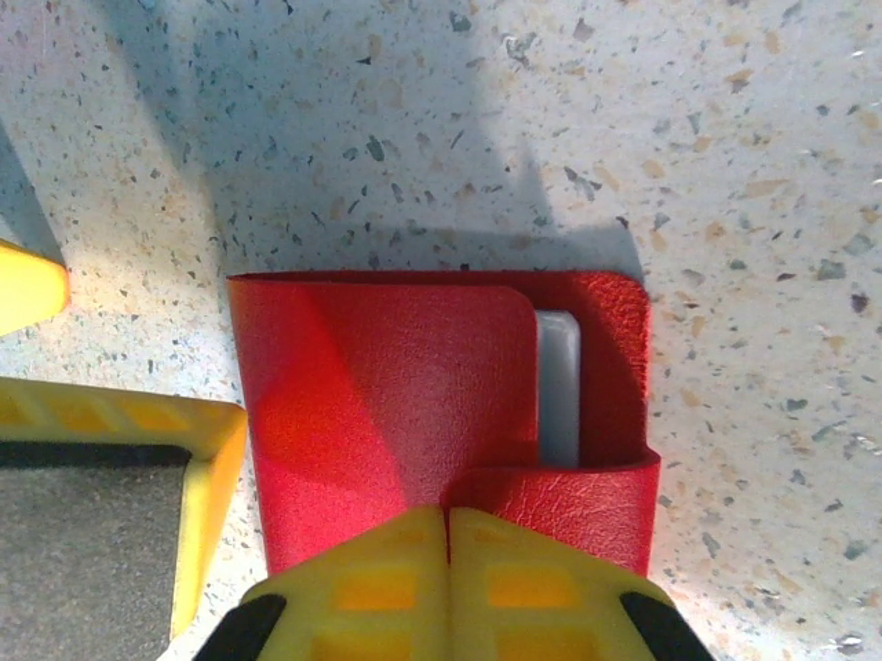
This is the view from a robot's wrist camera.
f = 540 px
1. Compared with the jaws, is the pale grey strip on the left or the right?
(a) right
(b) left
(a) right
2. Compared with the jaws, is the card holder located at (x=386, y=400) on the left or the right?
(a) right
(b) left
(b) left
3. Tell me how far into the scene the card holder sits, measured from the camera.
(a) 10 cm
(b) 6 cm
(a) 10 cm
